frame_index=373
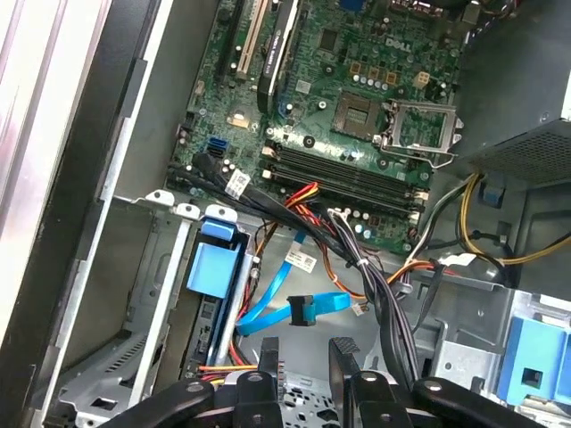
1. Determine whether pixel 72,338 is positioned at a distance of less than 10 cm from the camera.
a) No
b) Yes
a
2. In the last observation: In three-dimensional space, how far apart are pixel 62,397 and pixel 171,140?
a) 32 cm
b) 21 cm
b
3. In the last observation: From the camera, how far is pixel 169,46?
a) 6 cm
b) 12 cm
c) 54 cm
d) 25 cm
d
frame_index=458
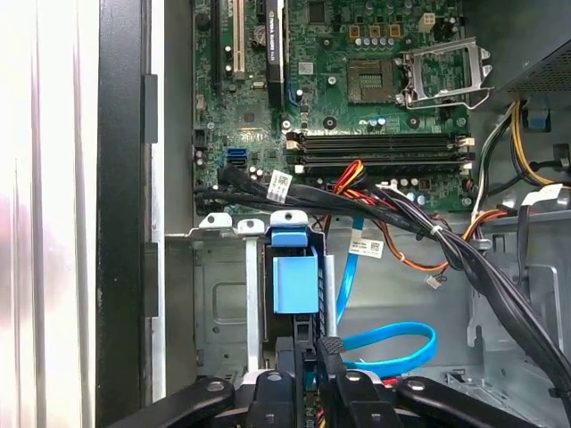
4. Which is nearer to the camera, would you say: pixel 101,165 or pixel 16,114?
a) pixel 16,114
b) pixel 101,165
b
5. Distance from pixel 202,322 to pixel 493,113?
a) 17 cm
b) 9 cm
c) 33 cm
c
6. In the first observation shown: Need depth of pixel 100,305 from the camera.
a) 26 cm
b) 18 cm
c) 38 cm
a
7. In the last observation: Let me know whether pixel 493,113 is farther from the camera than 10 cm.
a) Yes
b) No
a
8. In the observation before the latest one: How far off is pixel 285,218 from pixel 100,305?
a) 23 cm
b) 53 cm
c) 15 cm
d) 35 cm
c
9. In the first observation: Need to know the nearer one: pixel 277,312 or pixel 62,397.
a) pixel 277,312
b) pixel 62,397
b
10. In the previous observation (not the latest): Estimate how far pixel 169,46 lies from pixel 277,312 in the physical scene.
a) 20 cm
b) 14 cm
a
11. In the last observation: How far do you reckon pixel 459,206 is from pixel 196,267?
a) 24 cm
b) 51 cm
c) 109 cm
a
